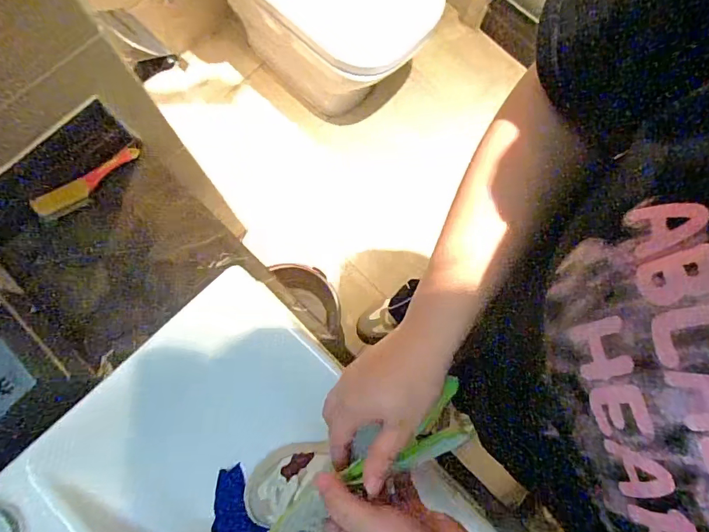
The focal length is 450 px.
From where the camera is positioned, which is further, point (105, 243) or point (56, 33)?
point (105, 243)

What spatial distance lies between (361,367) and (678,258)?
257 millimetres

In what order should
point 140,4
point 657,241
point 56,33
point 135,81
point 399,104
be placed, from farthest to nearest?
point 399,104, point 140,4, point 135,81, point 56,33, point 657,241

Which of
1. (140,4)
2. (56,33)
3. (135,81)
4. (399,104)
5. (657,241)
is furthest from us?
(399,104)

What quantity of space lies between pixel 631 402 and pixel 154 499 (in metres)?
0.595

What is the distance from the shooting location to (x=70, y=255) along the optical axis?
629 millimetres

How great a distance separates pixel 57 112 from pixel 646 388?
28.14 inches

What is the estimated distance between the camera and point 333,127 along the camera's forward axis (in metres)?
1.519

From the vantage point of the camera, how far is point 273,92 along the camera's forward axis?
4.723ft

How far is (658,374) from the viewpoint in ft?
0.566

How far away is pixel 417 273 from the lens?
1.340 m

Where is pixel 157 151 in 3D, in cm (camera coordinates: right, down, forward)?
(-31.3, -18.1, 71.0)

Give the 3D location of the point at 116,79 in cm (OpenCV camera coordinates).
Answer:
(-33.4, -26.2, 62.8)

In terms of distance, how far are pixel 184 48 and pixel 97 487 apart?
1.305m

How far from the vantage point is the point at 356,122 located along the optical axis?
152.2 centimetres

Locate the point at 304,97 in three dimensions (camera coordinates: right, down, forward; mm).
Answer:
(-163, -543, 1448)

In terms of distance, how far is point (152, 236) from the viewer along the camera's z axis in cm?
67.3

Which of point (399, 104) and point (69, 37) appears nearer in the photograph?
point (69, 37)

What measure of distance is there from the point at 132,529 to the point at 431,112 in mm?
1409

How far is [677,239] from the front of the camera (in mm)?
169

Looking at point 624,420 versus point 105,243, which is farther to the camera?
point 105,243

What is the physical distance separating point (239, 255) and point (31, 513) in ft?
1.254

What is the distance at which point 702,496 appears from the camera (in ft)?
0.530
